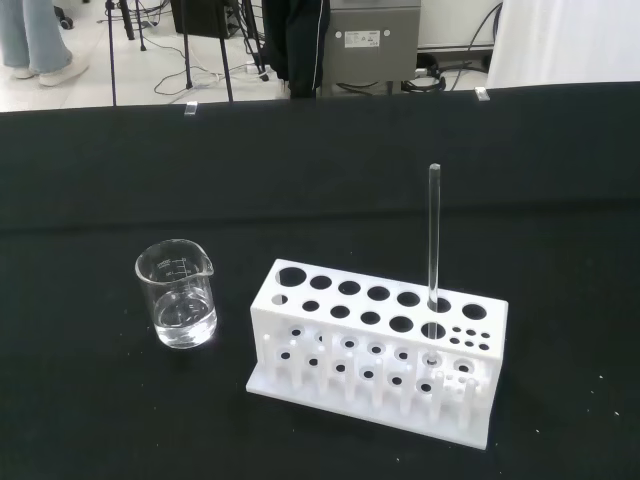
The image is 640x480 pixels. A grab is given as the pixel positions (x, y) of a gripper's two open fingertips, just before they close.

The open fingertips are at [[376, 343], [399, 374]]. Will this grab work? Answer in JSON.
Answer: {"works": false, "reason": "finger_hits_object"}

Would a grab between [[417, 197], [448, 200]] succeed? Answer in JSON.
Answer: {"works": true}

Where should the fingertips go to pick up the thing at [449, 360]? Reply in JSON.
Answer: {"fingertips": [[398, 195], [461, 189]]}

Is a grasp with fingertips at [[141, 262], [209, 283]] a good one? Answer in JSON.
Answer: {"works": false, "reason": "finger_hits_object"}

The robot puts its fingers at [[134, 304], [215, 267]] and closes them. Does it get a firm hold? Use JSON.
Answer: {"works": true}

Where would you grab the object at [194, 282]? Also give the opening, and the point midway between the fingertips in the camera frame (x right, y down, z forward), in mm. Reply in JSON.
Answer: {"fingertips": [[131, 293], [220, 271]], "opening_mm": 90, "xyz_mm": [-149, 42, 624]}

